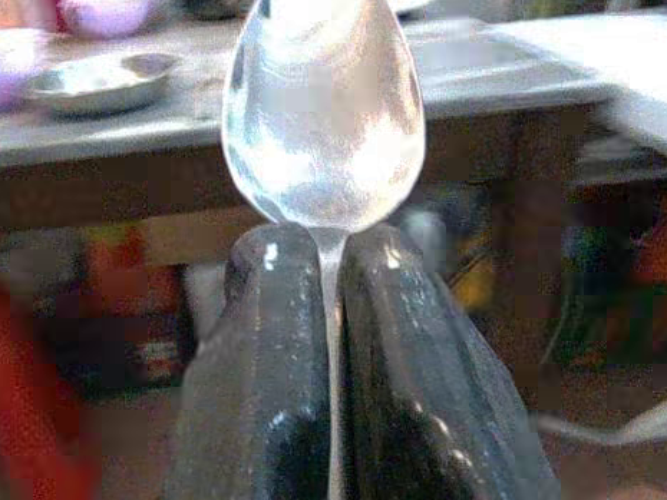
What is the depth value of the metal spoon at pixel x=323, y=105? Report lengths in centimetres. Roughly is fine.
Its depth is about 12 cm.
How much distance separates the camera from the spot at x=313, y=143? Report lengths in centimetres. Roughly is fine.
The camera is 12 cm from the spot at x=313, y=143.
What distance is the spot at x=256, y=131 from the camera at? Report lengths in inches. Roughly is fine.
Around 5 in.
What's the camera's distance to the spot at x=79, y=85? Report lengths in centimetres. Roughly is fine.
58 cm, roughly.
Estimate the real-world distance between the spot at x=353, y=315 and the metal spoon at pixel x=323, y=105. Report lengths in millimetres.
About 55 mm, straight-line.
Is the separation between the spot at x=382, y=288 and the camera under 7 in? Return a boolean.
True
